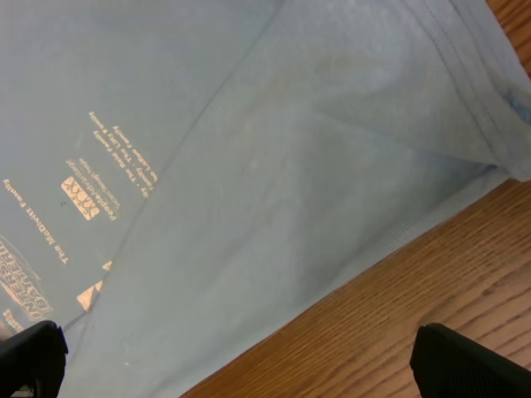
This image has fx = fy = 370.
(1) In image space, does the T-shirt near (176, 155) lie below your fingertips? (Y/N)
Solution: N
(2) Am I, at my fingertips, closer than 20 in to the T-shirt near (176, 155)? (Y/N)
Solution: Y
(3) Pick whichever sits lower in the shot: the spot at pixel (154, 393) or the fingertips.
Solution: the spot at pixel (154, 393)
